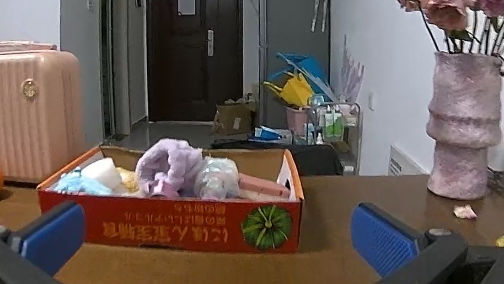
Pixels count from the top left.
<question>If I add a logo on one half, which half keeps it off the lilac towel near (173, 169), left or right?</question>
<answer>right</answer>
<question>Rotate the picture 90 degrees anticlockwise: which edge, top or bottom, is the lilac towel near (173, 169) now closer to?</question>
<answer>bottom</answer>
